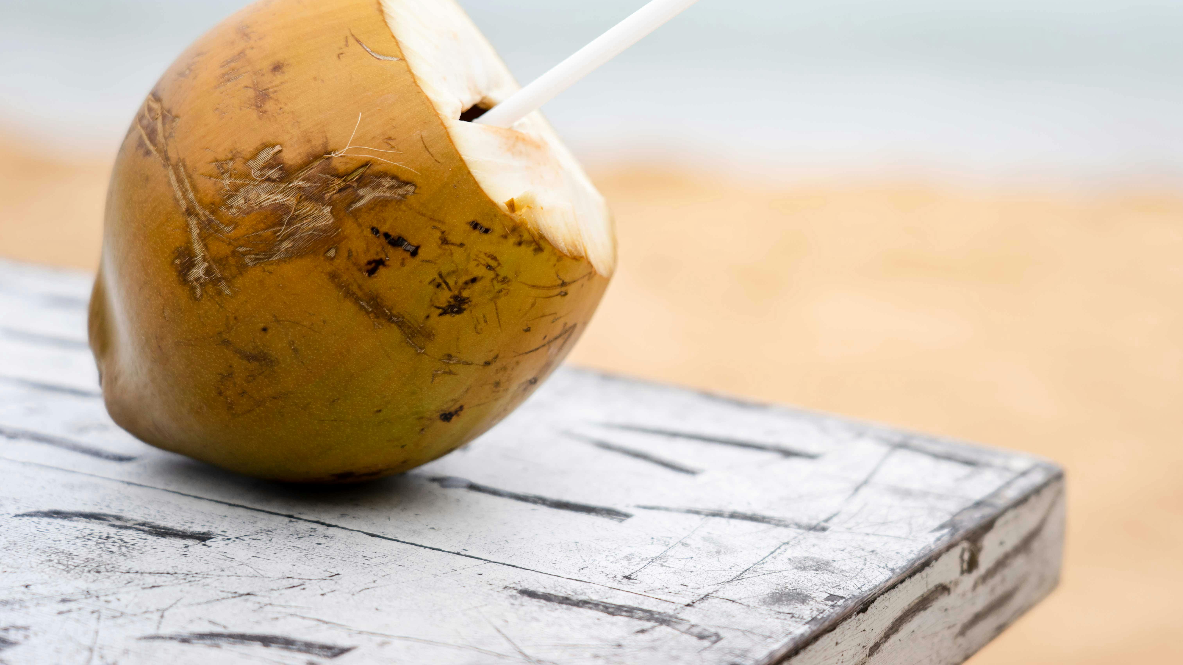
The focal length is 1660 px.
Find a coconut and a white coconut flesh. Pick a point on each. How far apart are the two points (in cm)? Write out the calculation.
Coconut: at (340, 239), depth ≈ 51.5 cm
White coconut flesh: at (494, 150), depth ≈ 53.3 cm
Offset across the image ≈ 5.3 cm
Depth offset = 53.3 - 51.5 = 1.8 cm
Straight-line distance = sqrt(offset across the image^2 + depth offset^2) = sqrt(5.3^2 + 1.8^2) = 5.6 cm
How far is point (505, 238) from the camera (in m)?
0.520
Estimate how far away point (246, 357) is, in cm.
53.1
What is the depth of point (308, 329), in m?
0.523
